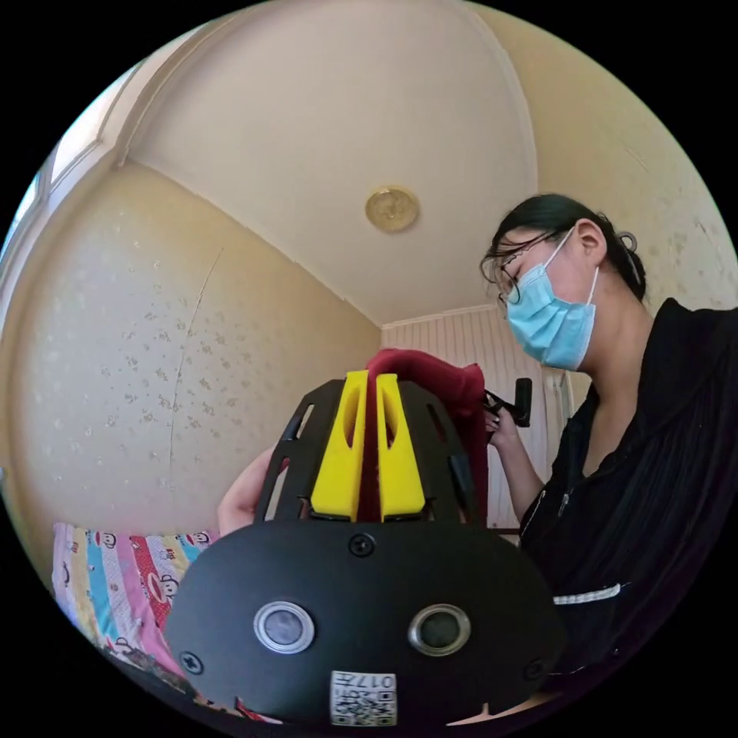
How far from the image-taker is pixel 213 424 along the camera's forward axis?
1.258 meters

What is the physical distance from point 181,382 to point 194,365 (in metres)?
0.143

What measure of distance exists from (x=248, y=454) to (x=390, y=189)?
224.5cm

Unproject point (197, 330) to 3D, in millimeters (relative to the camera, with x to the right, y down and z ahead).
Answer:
(-1192, -318, 1192)

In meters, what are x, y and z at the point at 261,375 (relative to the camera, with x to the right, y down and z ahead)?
(-0.884, -0.014, 1.624)

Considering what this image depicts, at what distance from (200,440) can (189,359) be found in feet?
1.810

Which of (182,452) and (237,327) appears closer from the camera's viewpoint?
(182,452)

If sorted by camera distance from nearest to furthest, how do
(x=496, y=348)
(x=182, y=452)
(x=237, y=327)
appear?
(x=182, y=452) → (x=237, y=327) → (x=496, y=348)

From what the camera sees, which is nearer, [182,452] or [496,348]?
[182,452]

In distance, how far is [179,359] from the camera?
1.084 m

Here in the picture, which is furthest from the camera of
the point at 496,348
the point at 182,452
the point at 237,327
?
the point at 496,348

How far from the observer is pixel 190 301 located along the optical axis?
1129mm

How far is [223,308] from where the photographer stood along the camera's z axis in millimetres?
1347

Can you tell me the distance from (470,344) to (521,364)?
0.750 metres

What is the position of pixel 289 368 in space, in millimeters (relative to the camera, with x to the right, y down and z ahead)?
(-731, -77, 1859)

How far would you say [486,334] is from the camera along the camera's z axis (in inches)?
106.18

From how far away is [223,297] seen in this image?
52.74 inches

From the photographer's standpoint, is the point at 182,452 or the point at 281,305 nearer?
the point at 182,452

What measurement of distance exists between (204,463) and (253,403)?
1.948ft

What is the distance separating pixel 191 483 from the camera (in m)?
1.047

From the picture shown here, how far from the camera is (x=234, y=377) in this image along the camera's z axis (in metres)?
1.422

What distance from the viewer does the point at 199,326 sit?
1.199 m

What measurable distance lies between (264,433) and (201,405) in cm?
55.9
